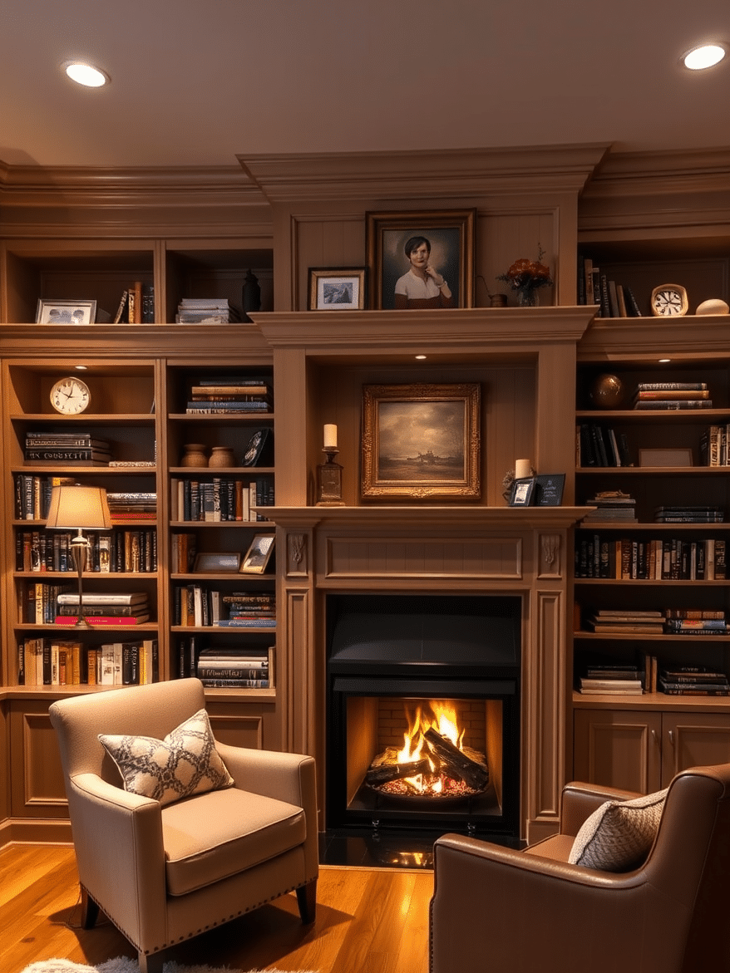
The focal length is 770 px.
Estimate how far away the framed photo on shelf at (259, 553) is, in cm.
379.1
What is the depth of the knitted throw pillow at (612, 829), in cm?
198.5
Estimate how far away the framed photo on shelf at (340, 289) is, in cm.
360.2
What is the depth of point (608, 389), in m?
3.717
